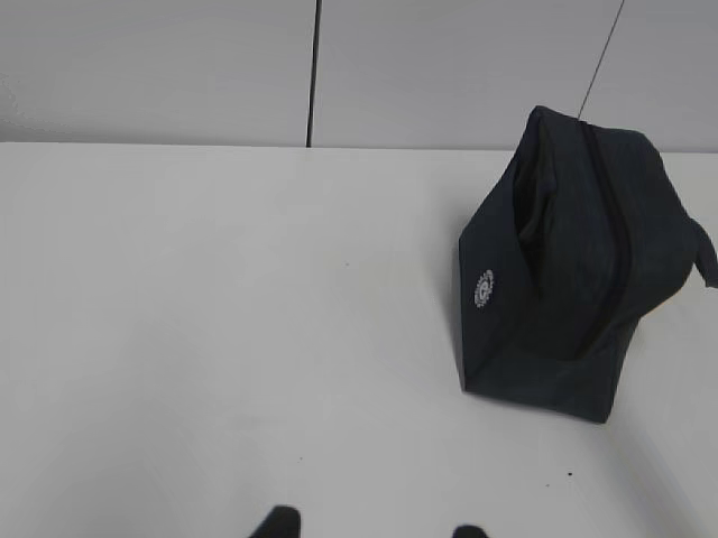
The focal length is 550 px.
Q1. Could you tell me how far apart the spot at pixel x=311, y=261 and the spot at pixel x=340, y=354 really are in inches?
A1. About 5.4 inches apart.

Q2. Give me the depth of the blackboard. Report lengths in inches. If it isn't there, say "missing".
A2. missing

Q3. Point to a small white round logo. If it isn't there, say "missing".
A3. x=485, y=287

